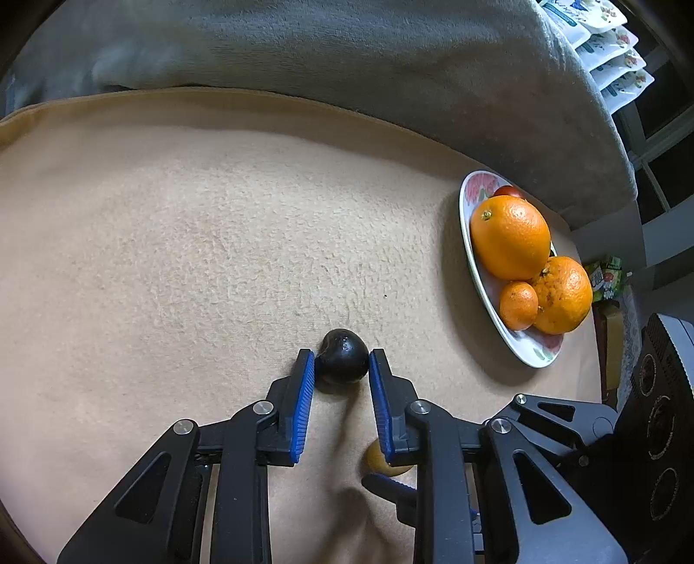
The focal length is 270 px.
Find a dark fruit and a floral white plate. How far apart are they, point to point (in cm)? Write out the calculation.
Dark fruit: pixel (343, 353), depth ≈ 11.7 cm
Floral white plate: pixel (536, 347), depth ≈ 17.8 cm
Offset across the image ≈ 16.4 cm
Depth offset = 17.8 − 11.7 = 6.1 cm
Distance = √(offset across the image² + depth offset²) = √(16.4² + 6.1²) = 17.5 cm
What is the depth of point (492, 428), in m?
0.07
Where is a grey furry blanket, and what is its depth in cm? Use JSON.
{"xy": [430, 73], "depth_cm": 12.7}
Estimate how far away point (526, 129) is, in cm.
17.5
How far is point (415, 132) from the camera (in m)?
0.19
